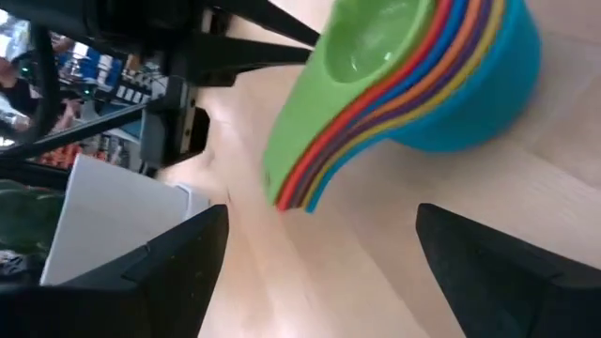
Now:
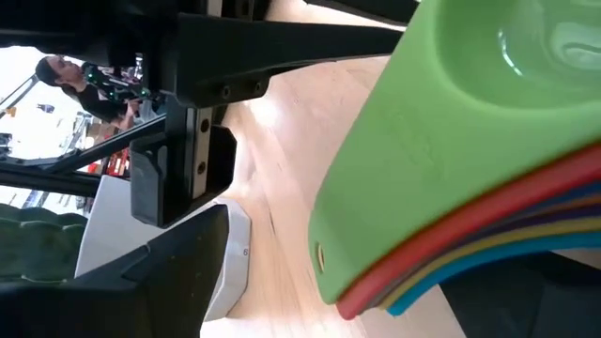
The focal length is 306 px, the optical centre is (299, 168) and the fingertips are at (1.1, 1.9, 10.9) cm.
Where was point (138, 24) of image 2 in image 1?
[159, 34]
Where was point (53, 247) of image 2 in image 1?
[27, 216]
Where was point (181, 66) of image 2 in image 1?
[192, 60]
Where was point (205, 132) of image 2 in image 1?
[192, 108]
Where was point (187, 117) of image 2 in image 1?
[181, 96]
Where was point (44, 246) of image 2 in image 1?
[18, 214]
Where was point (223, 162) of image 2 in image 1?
[201, 133]
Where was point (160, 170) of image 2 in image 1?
[167, 129]
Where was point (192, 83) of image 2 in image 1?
[197, 70]
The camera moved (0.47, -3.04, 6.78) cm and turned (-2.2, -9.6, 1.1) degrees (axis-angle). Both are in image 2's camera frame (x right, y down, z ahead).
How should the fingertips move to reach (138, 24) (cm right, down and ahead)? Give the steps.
In image 1: (159, 34)
Lens distortion: small
With the camera's turn undone = (159, 34) rotated by (2.2, 9.6, -1.1) degrees = (213, 30)
Shift in x = 213 - 138 = 75 px
Pixels from centre = 213 - 299 = -86 px
Depth = (focal length * move right - pixels from centre * move ahead) / shift = (306 * 0.47 - (-86) * 6.78) / 75 = (143.82 - (-583.08)) / 75 = 726.9 / 75 = 9.7 cm
Right of the camera = (x - centre x) * depth / focal length = (138 - 299) * 9.7 / 306 = -5.1 cm
Down from the camera = (y - centre y) * depth / focal length = (24 - 168) * 9.7 / 306 = -4.6 cm
Offset = (right, down, depth) - fingertips = (-5.1, -4.6, 9.7) - (1.1, 1.9, 10.9) = (-6.2, -6.5, -1.2) cm
Would the fingertips close on that exact spot? no
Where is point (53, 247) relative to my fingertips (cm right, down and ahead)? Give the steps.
In image 1: (27, 216)
Lens distortion: small
With the camera's turn undone = (27, 216) rotated by (2.2, 9.6, -1.1) degrees = (109, 203)
Shift in x = 109 - 53 = 56 px
Pixels from centre = 109 - 299 = -190 px
Depth = (focal length * move right - pixels from centre * move ahead) / shift = (306 * 0.47 - (-190) * 6.78) / 56 = (143.82 - (-1288.2)) / 56 = 1432.02 / 56 = 25.6 cm
Right of the camera ≈ -20.9 cm
Down from the camera ≈ 6.7 cm
Offset = (right, down, depth) - fingertips = (-20.9, 6.7, 25.6) - (1.1, 1.9, 10.9) = (-22.0, 4.8, 14.7) cm
Would the fingertips close on that exact spot? no
